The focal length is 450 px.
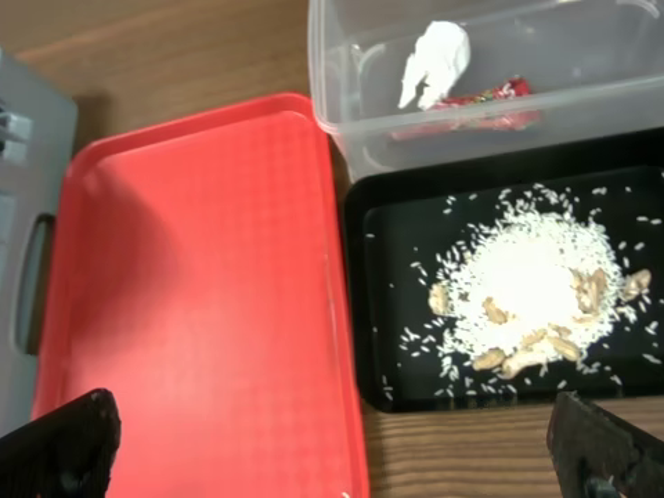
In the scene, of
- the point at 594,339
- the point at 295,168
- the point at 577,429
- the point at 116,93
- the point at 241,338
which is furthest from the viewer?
the point at 116,93

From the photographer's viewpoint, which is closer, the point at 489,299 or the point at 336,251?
the point at 489,299

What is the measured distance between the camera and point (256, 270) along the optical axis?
412 mm

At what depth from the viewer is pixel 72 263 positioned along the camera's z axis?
1.524ft

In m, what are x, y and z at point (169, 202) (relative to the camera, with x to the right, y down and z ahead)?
(-0.167, -0.048, 0.461)

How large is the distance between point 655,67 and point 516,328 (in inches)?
10.28

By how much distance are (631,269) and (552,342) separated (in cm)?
8.3

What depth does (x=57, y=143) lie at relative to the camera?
0.500m

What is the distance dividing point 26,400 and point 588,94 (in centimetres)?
52.8

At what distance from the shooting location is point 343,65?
1.415 feet

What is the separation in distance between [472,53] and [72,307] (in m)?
0.467

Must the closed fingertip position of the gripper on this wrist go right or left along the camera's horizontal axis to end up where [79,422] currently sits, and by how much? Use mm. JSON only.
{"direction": "left", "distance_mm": 46}

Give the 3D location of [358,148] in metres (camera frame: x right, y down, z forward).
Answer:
(0.021, -0.078, 0.348)

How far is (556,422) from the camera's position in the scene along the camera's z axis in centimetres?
9.2

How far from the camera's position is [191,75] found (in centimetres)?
51.8

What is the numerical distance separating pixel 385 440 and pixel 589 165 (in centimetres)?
27.2

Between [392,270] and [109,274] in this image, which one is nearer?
[392,270]

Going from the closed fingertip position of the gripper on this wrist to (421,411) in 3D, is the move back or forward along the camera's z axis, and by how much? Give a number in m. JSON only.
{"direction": "forward", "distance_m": 0.240}

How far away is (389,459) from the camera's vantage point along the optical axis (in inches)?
13.21

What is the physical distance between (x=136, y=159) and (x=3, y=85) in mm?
142

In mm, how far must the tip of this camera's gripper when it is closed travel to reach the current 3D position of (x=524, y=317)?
286

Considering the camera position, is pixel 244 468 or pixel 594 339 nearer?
pixel 594 339

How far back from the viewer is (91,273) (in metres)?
0.455

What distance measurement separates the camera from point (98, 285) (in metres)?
0.447

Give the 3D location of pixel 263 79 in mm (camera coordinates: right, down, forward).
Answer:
(-75, -185, 489)

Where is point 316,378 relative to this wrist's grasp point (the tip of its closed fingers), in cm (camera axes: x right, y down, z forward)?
(-1.3, 7.1, 27.1)

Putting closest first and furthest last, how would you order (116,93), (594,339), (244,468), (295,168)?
(594,339), (244,468), (295,168), (116,93)
